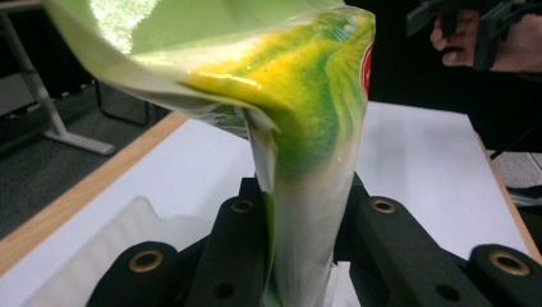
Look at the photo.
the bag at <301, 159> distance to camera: 5.6 cm.
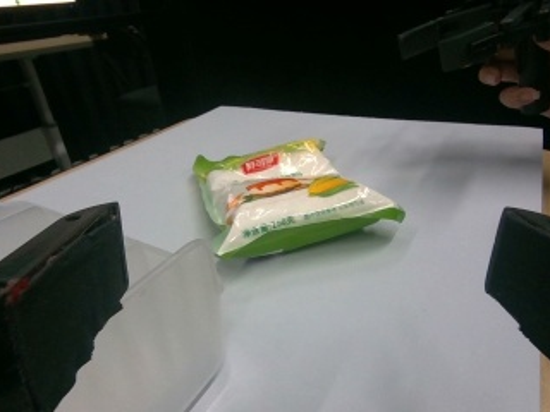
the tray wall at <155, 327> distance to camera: 14.0 cm.
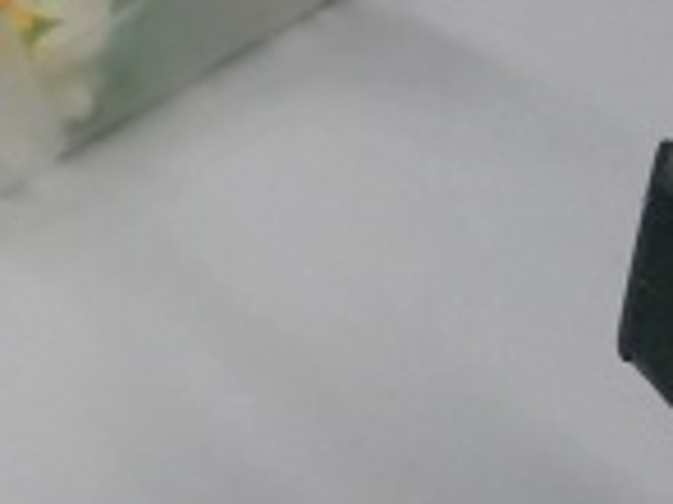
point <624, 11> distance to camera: 40.0 cm.
